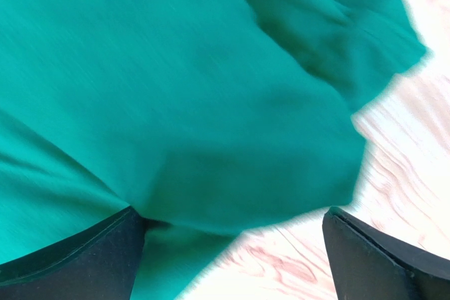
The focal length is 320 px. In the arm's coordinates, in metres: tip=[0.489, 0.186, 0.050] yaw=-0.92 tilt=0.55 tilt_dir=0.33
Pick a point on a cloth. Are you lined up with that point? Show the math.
Cloth: at (161, 104)
Spot straight below the gripper: (223, 188)
Error right in the image: about -0.030 m
Error up in the image: about 0.045 m
Image right, in the arm's axes = (cos(yaw), sin(yaw)) = (cos(-0.92), sin(-0.92)) = (0.606, -0.796)
Image up, in the arm's axes = (-sin(yaw), cos(yaw)) = (0.796, 0.606)
Move = error right * image right + error up * image up = -0.030 * (0.606, -0.796) + 0.045 * (0.796, 0.606) = (0.018, 0.051) m
Target = tip + move = (0.489, 0.186) + (0.018, 0.051) = (0.507, 0.237) m
Length of the move = sqrt(0.018^2 + 0.051^2) = 0.054 m
Lined up (within 0.02 m)? 0.054 >= 0.02, so no
